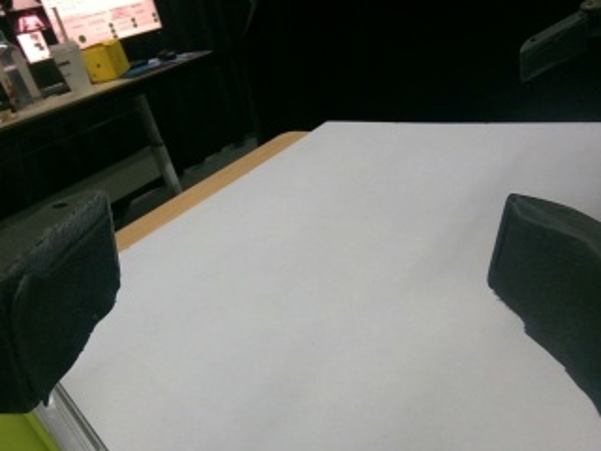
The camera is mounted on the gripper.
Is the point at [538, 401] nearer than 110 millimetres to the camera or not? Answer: no
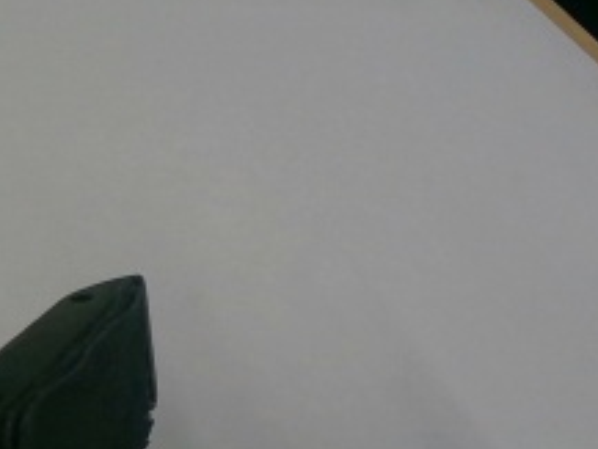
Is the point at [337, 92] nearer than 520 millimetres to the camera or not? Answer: yes
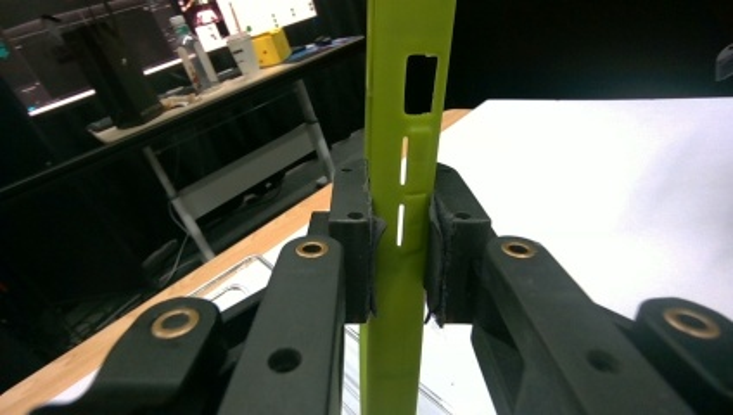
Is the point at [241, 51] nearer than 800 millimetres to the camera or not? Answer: no
